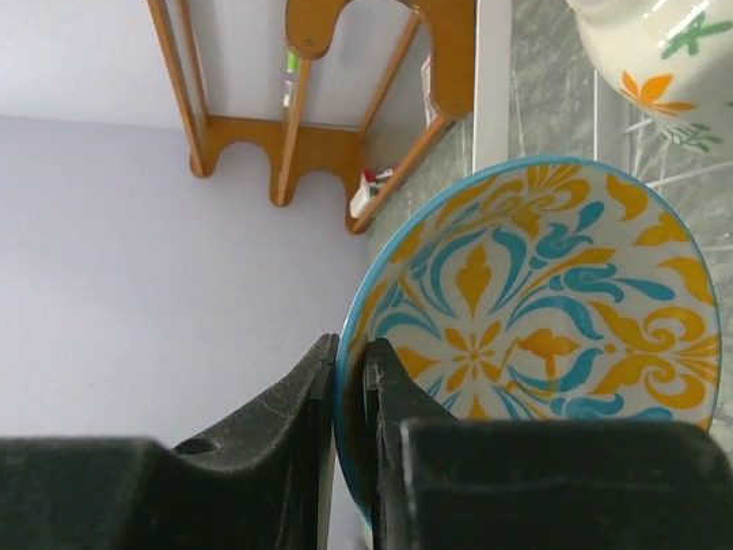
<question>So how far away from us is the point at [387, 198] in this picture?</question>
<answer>771 mm</answer>
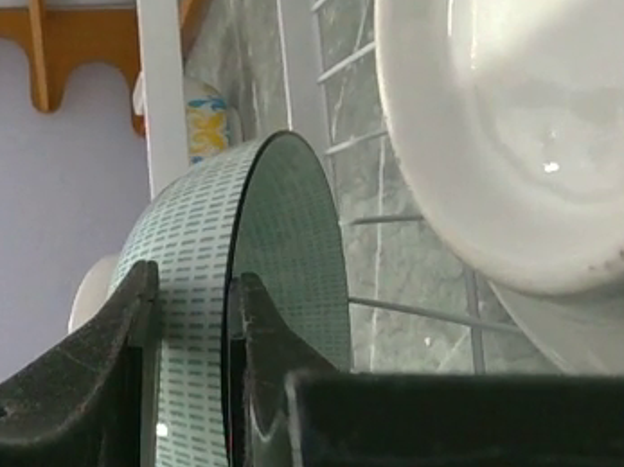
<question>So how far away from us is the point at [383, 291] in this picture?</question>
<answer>333 mm</answer>
